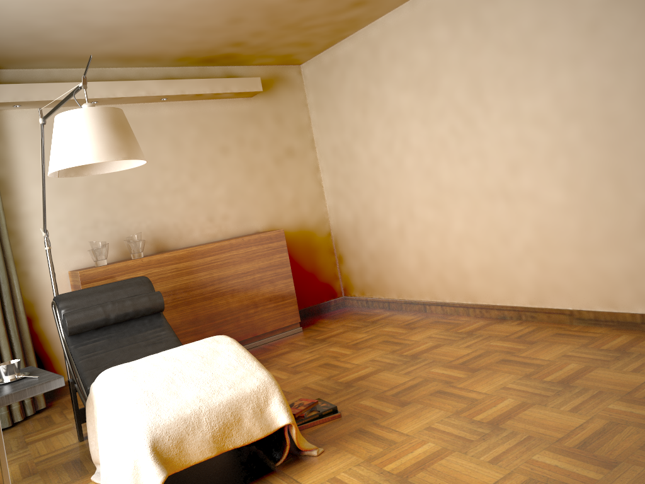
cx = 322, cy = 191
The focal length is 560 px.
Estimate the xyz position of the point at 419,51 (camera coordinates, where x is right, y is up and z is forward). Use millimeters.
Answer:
(752, 1081, 4299)

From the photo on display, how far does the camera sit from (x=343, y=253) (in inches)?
217

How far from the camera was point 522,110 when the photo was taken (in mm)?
3632

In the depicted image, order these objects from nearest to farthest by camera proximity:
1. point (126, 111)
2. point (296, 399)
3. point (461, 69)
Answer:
point (296, 399) → point (461, 69) → point (126, 111)

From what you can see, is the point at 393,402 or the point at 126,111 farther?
the point at 126,111

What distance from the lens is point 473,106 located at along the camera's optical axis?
13.0 feet

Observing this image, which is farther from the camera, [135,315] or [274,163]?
[274,163]

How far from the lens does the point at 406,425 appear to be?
2495 mm

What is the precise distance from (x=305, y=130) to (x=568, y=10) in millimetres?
2857

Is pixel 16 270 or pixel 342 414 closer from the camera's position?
pixel 342 414

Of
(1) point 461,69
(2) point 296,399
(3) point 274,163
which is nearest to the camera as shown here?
(2) point 296,399

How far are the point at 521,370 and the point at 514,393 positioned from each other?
1.04 feet

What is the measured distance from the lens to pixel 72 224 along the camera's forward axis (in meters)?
4.30

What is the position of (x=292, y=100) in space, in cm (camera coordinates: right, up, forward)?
(-30, 91, 555)

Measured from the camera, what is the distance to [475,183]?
13.2 ft

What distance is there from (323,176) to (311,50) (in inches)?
49.1

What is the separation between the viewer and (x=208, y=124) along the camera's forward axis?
5019 mm

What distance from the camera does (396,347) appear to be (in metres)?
3.77

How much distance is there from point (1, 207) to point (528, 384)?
3522mm

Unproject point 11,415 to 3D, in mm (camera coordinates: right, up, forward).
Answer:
(-2013, -1445, 3596)

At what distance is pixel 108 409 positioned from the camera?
225cm

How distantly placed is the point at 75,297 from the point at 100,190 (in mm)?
1313

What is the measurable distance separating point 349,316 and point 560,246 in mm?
2120
